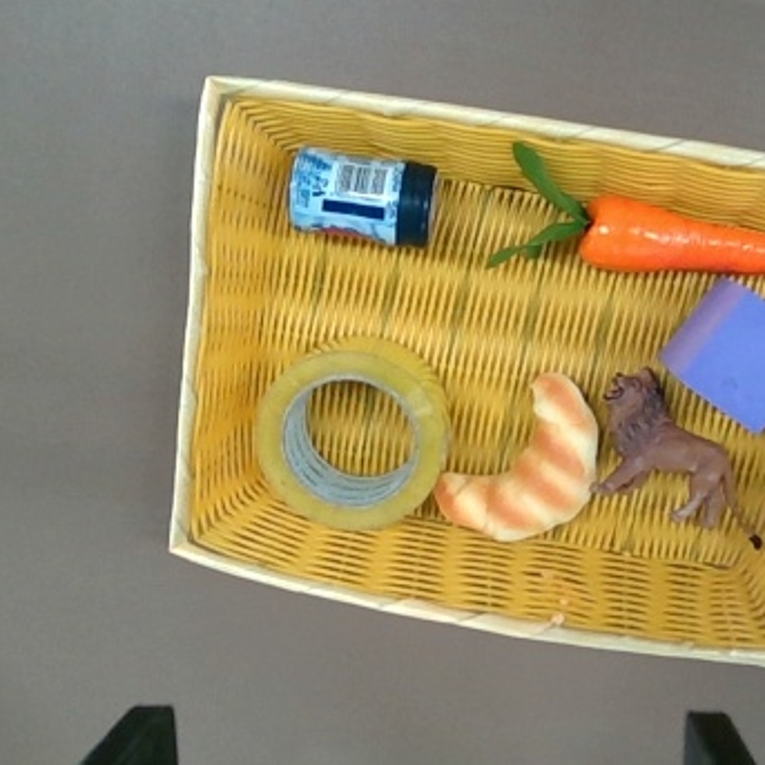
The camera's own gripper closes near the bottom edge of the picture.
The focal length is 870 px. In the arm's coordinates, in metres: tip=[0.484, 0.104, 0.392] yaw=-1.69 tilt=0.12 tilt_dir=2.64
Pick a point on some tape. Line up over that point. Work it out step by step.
Tape: pixel (349, 502)
Spot straight below the gripper: (500, 373)
Error right in the image ~ -0.091 m
Error up in the image ~ -0.071 m
Image right, in the arm's axes = (cos(yaw), sin(yaw)) = (cos(-1.69), sin(-1.69)) = (-0.119, -0.993)
Image up, in the arm's axes = (-sin(yaw), cos(yaw)) = (0.993, -0.119)
Move = error right * image right + error up * image up = -0.091 * (-0.119, -0.993) + (-0.071) * (0.993, -0.119) = (-0.060, 0.099) m
Target = tip + move = (0.484, 0.104) + (-0.060, 0.099) = (0.424, 0.203) m
Distance to move = sqrt((-0.060)**2 + 0.099**2) = 0.116 m
Lined up to begin with (within 0.02 m)? 0.116 >= 0.02, so no
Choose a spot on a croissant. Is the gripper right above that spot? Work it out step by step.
Croissant: pixel (514, 505)
Spot straight below the gripper: (500, 373)
Error right in the image ~ 0.008 m
Error up in the image ~ -0.076 m
Image right, in the arm's axes = (cos(yaw), sin(yaw)) = (cos(-1.69), sin(-1.69)) = (-0.119, -0.993)
Image up, in the arm's axes = (-sin(yaw), cos(yaw)) = (0.993, -0.119)
Move = error right * image right + error up * image up = 0.008 * (-0.119, -0.993) + (-0.076) * (0.993, -0.119) = (-0.076, 0.001) m
Target = tip + move = (0.484, 0.104) + (-0.076, 0.001) = (0.408, 0.105) m
Distance to move = sqrt((-0.076)**2 + 0.001**2) = 0.076 m
Lined up (within 0.02 m)? 0.076 >= 0.02, so no
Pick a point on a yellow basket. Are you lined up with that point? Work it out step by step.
Yellow basket: pixel (632, 580)
Spot straight below the gripper: (500, 373)
Error right in the image ~ 0.083 m
Error up in the image ~ -0.131 m
Image right, in the arm's axes = (cos(yaw), sin(yaw)) = (cos(-1.69), sin(-1.69)) = (-0.119, -0.993)
Image up, in the arm's axes = (-sin(yaw), cos(yaw)) = (0.993, -0.119)
Move = error right * image right + error up * image up = 0.083 * (-0.119, -0.993) + (-0.131) * (0.993, -0.119) = (-0.140, -0.067) m
Target = tip + move = (0.484, 0.104) + (-0.140, -0.067) = (0.344, 0.037) m
Distance to move = sqrt((-0.140)**2 + (-0.067)**2) = 0.155 m
Lined up (within 0.02 m)? 0.155 >= 0.02, so no
